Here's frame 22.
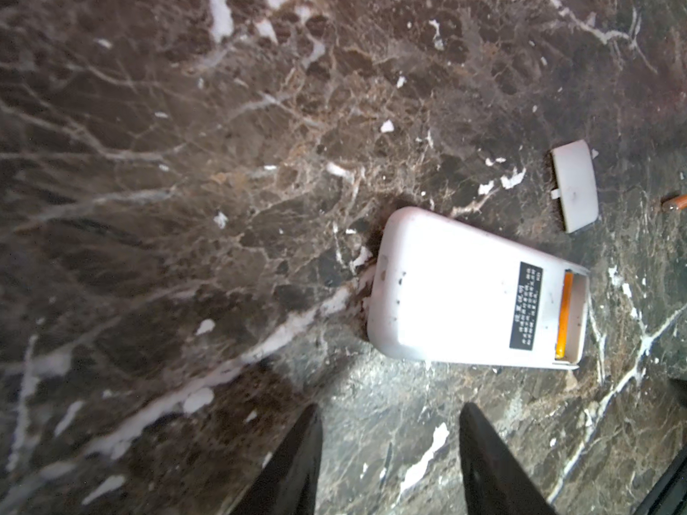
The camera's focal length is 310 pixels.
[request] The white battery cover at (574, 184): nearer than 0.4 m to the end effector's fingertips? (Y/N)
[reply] Y.
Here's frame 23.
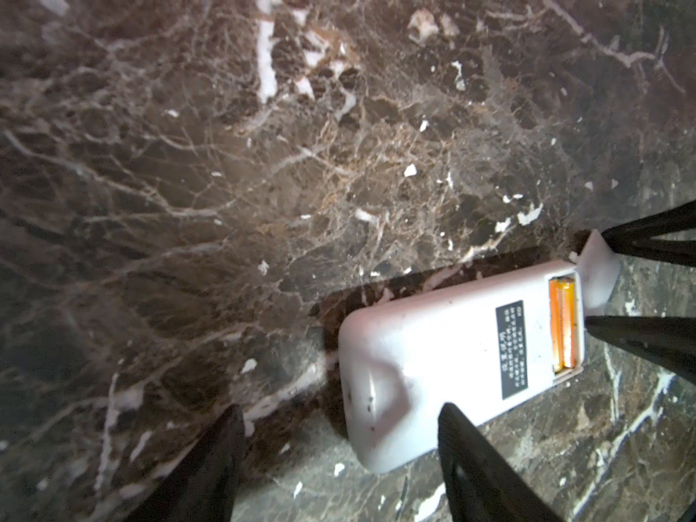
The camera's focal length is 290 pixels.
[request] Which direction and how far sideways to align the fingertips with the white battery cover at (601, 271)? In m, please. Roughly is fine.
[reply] 0.16 m to the right.
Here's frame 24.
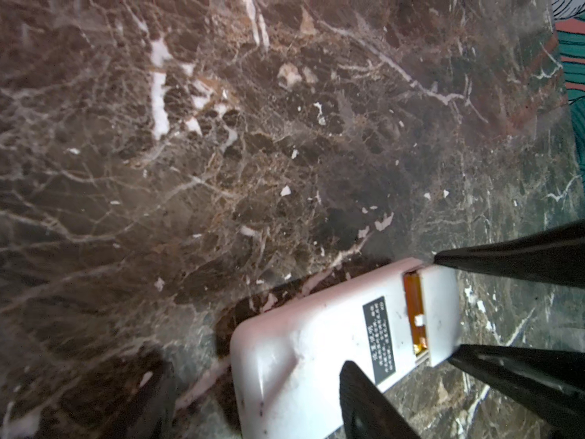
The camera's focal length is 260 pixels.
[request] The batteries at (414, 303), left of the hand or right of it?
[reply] Right.
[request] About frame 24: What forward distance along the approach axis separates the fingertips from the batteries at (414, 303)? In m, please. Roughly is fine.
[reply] 0.05 m.
